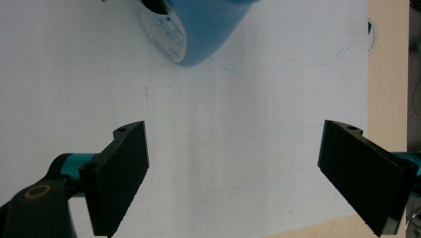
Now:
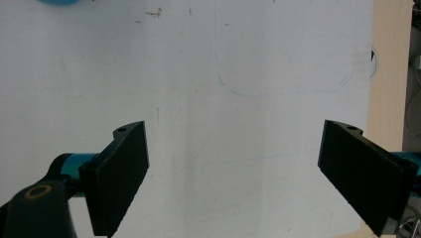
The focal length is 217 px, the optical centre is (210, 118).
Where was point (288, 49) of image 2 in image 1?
[279, 21]
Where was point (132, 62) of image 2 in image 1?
[117, 40]
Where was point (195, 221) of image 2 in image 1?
[191, 204]
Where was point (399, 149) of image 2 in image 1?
[404, 125]
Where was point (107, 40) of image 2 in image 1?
[90, 17]
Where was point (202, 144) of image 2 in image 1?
[194, 123]
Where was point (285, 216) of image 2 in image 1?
[286, 197]
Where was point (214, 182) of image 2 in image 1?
[209, 163]
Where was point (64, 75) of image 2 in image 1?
[47, 55]
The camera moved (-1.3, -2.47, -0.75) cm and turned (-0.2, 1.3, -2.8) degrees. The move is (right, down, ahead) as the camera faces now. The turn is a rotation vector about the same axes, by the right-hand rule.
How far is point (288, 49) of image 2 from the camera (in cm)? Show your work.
Match in image 1: (279, 21)
Lens distortion: small
With the camera's turn undone = (279, 21) rotated by (0.2, -1.3, 2.8) degrees = (278, 24)
Shift in y = 24 - 49 = -25 px
Pixels from centre = 24 - 118 = -94 px
Depth = (focal length · move down - pixels from centre · move ahead) / shift = (217 · (-2.47) - (-94) · (-0.75)) / (-25) = (-535.99 - 70.5) / (-25) = -606.49 / (-25) = 24.3 cm
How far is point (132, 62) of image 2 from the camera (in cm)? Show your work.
Match in image 1: (117, 40)
Lens distortion: small
With the camera's turn undone = (117, 40) rotated by (0.2, -1.3, 2.8) degrees = (115, 34)
Shift in y = 34 - 62 = -28 px
Pixels from centre = 34 - 118 = -84 px
Depth = (focal length · move down - pixels from centre · move ahead) / shift = (217 · (-2.47) - (-84) · (-0.75)) / (-28) = (-535.99 - 63) / (-28) = -598.99 / (-28) = 21.4 cm
